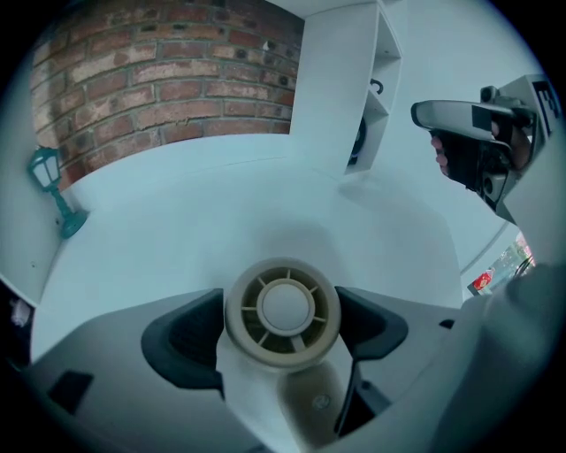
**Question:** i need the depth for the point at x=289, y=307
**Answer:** Roughly 7.3cm.

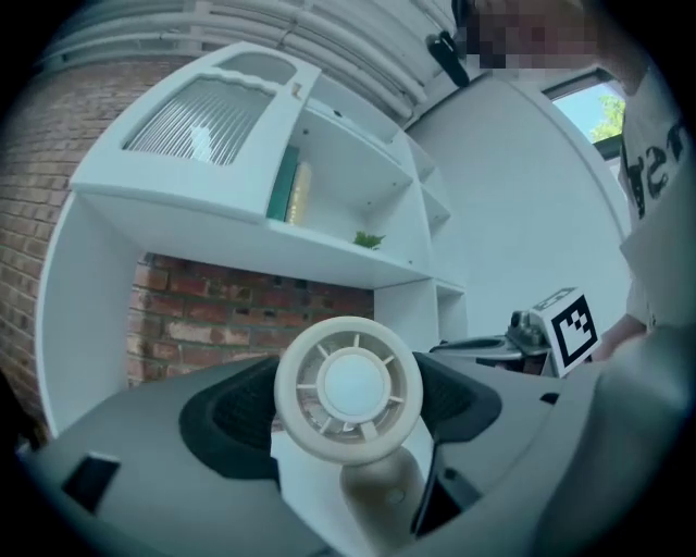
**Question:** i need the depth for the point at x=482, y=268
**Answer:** Roughly 56.4cm.

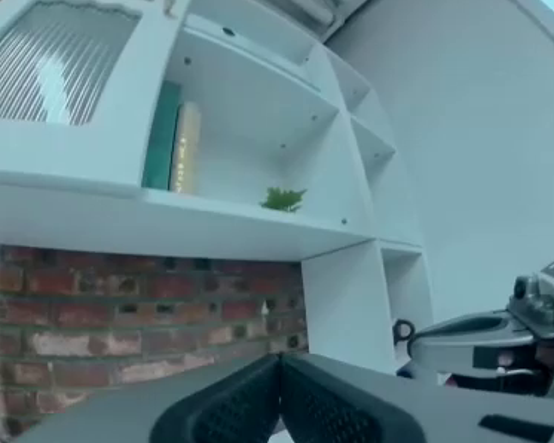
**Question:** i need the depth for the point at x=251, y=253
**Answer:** Roughly 47.2cm.

